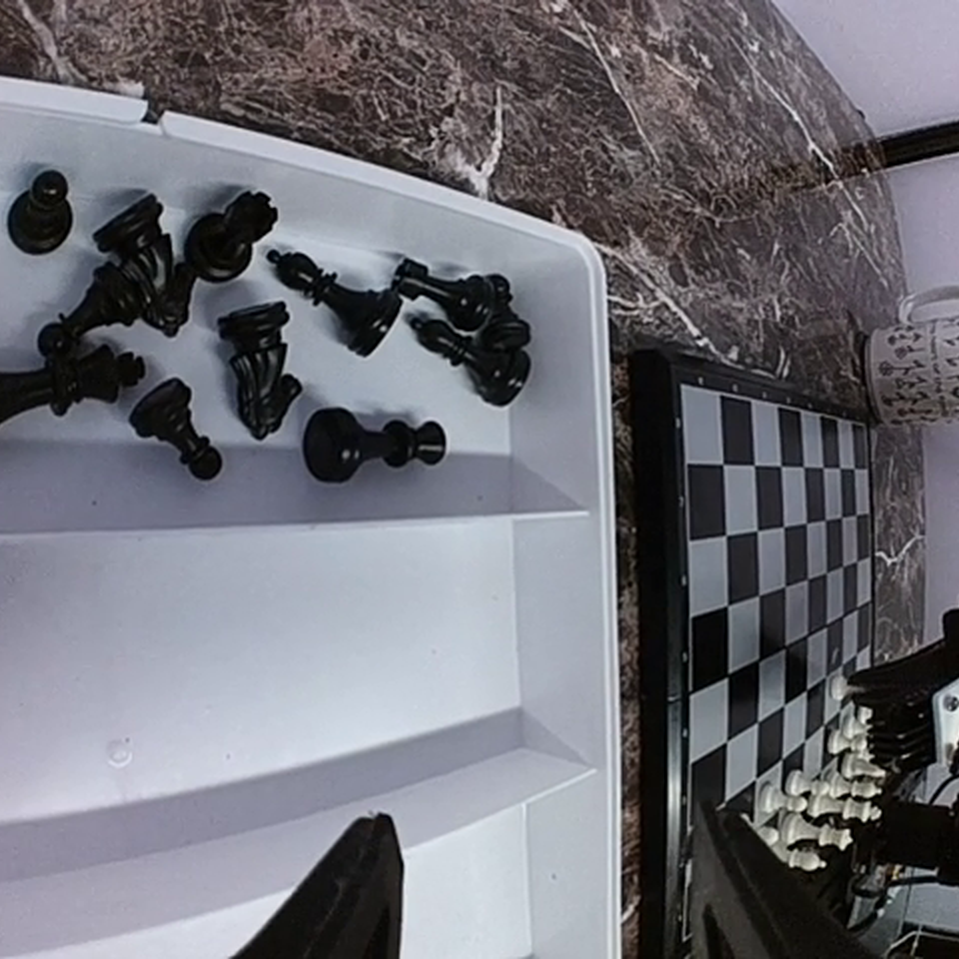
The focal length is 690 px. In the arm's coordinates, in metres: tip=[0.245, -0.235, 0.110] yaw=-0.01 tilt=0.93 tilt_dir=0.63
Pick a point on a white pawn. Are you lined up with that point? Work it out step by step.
White pawn: at (772, 800)
Going straight down, the gripper lands at: (268, 721)
Offset right in the picture ≈ 0.250 m
Offset up in the picture ≈ -0.094 m
Picture right, in the arm's axes = (cos(yaw), sin(yaw)) = (cos(-0.01), sin(-0.01)) = (1.000, -0.010)
Picture up, in the arm's axes = (-sin(yaw), cos(yaw)) = (0.010, 1.000)
Move = offset right * picture right + offset up * picture up = 0.250 * (1.000, -0.010) + (-0.094) * (0.010, 1.000) = (0.249, -0.097) m
Goal = tip + move = (0.245, -0.235) + (0.249, -0.097) = (0.494, -0.332) m
Length of the move = sqrt(0.249^2 + (-0.097)^2) = 0.267 m
Lined up (within 0.02 m)? 0.267 >= 0.02, so no
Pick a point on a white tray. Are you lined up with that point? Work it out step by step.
White tray: at (172, 674)
Going straight down, the gripper lands at: (268, 721)
Offset right in the picture ≈ -0.024 m
Offset up in the picture ≈ 0.015 m
Picture right, in the arm's axes = (cos(yaw), sin(yaw)) = (cos(-0.01), sin(-0.01)) = (1.000, -0.010)
Picture up, in the arm's axes = (-sin(yaw), cos(yaw)) = (0.010, 1.000)
Move = offset right * picture right + offset up * picture up = -0.024 * (1.000, -0.010) + 0.015 * (0.010, 1.000) = (-0.024, 0.015) m
Goal = tip + move = (0.245, -0.235) + (-0.024, 0.015) = (0.221, -0.220) m
Length of the move = sqrt((-0.024)^2 + 0.015^2) = 0.028 m
Lined up (within 0.02 m)? 0.028 >= 0.02, so no
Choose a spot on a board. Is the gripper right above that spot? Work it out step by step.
Board: at (754, 470)
Going straight down, the gripper lands at: (268, 721)
Offset right in the picture ≈ 0.233 m
Offset up in the picture ≈ 0.076 m
Picture right, in the arm's axes = (cos(yaw), sin(yaw)) = (cos(-0.01), sin(-0.01)) = (1.000, -0.010)
Picture up, in the arm's axes = (-sin(yaw), cos(yaw)) = (0.010, 1.000)
Move = offset right * picture right + offset up * picture up = 0.233 * (1.000, -0.010) + 0.076 * (0.010, 1.000) = (0.234, 0.074) m
Goal = tip + move = (0.245, -0.235) + (0.234, 0.074) = (0.479, -0.161) m
Length of the move = sqrt(0.234^2 + 0.074^2) = 0.245 m
Lined up (within 0.02 m)? 0.245 >= 0.02, so no
